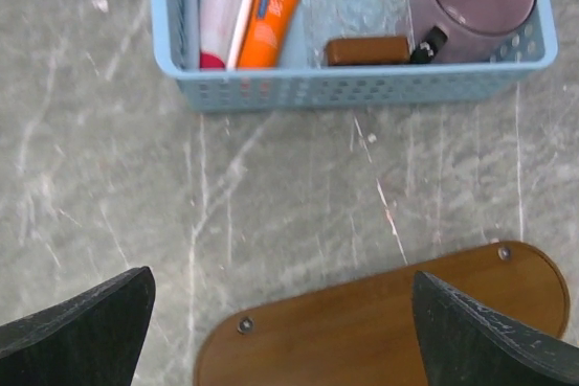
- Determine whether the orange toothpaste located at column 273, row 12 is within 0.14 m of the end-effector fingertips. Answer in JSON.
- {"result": false}
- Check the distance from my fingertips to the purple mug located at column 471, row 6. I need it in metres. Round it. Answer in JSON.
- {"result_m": 0.30}
